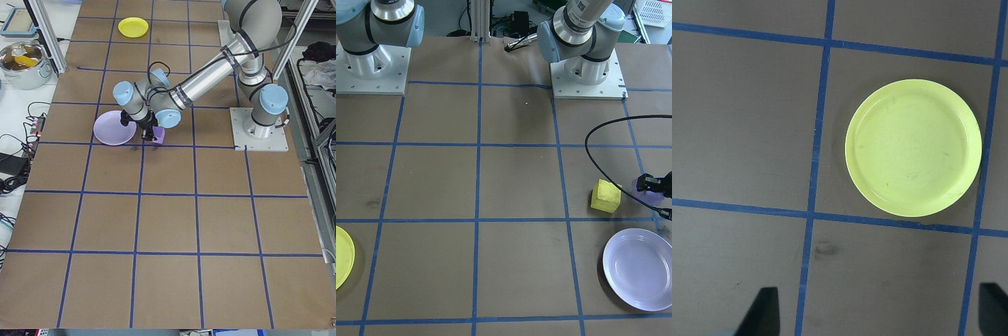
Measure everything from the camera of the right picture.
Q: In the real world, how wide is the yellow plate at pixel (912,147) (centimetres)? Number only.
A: 18.7
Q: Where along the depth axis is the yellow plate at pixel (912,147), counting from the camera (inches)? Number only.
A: 17.9
